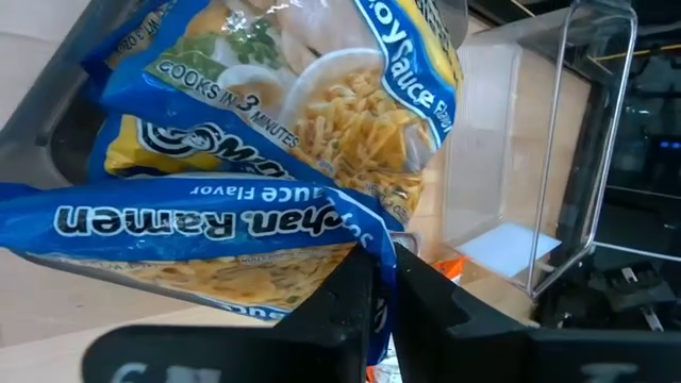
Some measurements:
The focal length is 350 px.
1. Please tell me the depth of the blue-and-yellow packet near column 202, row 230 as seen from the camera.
Approximately 9.1 cm.
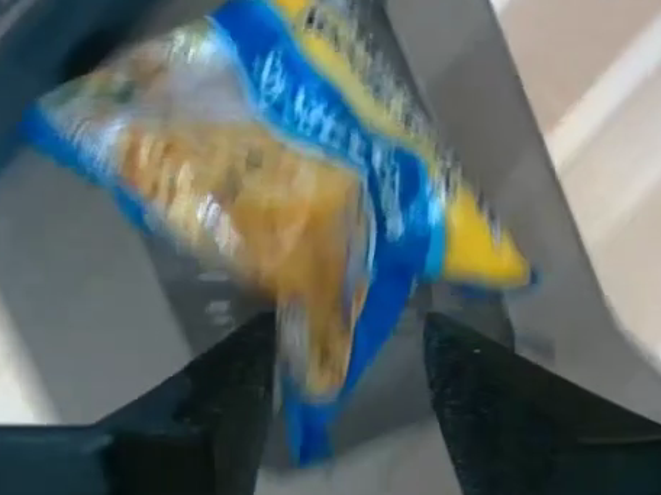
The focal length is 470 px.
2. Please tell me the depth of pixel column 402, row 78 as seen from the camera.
Approximately 18.7 cm.
